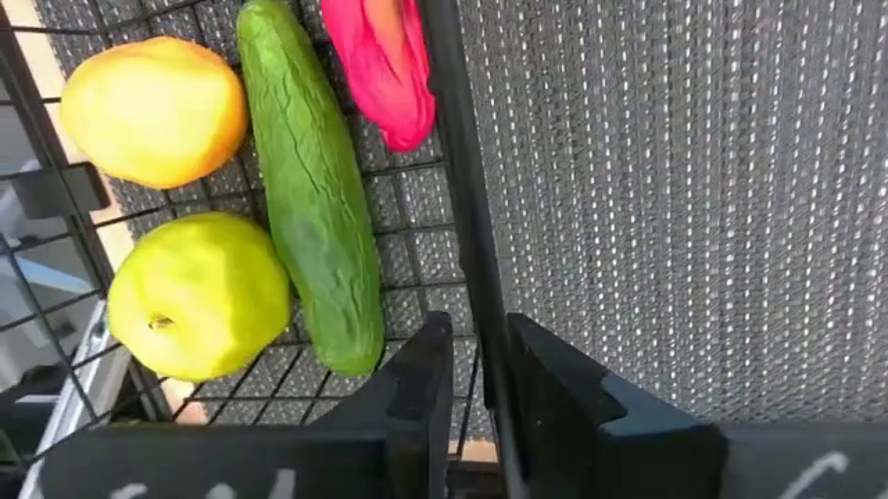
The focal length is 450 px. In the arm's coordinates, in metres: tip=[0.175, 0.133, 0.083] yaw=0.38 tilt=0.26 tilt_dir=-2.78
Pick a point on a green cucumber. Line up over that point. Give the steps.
Green cucumber: at (319, 215)
Spot straight below the gripper: (521, 221)
Error right in the picture ≈ -0.076 m
Error up in the picture ≈ 0.008 m
Picture right, in the arm's axes = (cos(yaw), sin(yaw)) = (cos(0.38), sin(0.38)) = (0.929, 0.371)
Picture up, in the arm's axes = (-sin(yaw), cos(yaw)) = (-0.371, 0.929)
Move = error right * picture right + error up * picture up = -0.076 * (0.929, 0.371) + 0.008 * (-0.371, 0.929) = (-0.074, -0.021) m
Goal = tip + move = (0.175, 0.133) + (-0.074, -0.021) = (0.101, 0.112) m
Length of the move = sqrt((-0.074)^2 + (-0.021)^2) = 0.077 m
Lined up already (within 0.02 m)? 0.077 >= 0.02, so no
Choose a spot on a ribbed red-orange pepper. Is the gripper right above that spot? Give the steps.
Ribbed red-orange pepper: at (375, 28)
Spot straight below the gripper: (521, 221)
Error right in the picture ≈ -0.053 m
Error up in the picture ≈ 0.074 m
Picture right, in the arm's axes = (cos(yaw), sin(yaw)) = (cos(0.38), sin(0.38)) = (0.929, 0.371)
Picture up, in the arm's axes = (-sin(yaw), cos(yaw)) = (-0.371, 0.929)
Move = error right * picture right + error up * picture up = -0.053 * (0.929, 0.371) + 0.074 * (-0.371, 0.929) = (-0.077, 0.049) m
Goal = tip + move = (0.175, 0.133) + (-0.077, 0.049) = (0.098, 0.182) m
Length of the move = sqrt((-0.077)^2 + 0.049^2) = 0.091 m
Lined up (within 0.02 m)? 0.091 >= 0.02, so no
